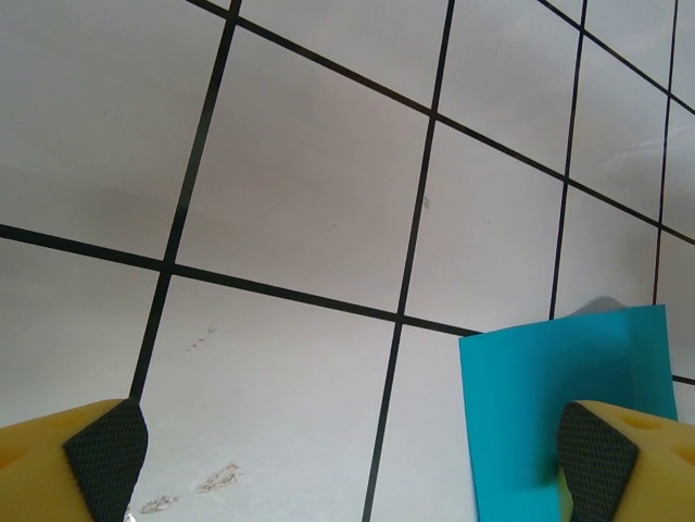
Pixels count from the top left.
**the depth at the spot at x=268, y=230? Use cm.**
16.8

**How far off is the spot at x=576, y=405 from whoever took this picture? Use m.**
0.088

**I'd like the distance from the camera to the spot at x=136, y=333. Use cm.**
14.5

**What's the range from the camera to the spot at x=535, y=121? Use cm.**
24.2

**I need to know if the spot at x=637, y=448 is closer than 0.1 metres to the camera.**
Yes

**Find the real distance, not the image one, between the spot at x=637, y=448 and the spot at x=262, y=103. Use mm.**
159

